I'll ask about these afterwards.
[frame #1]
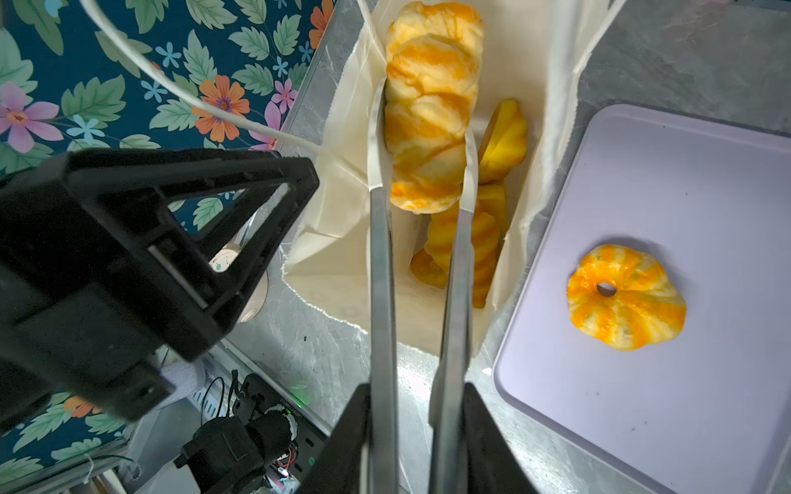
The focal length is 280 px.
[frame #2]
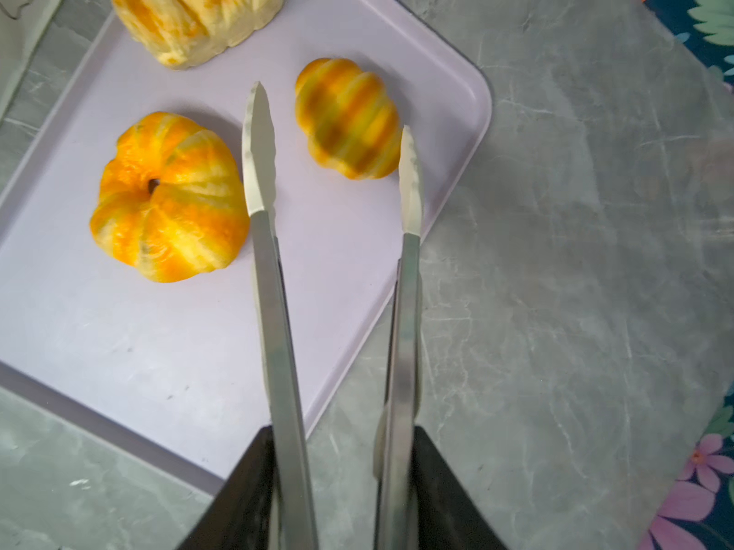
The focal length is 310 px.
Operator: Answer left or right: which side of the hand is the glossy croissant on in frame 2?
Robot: left
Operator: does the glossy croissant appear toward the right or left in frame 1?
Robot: right
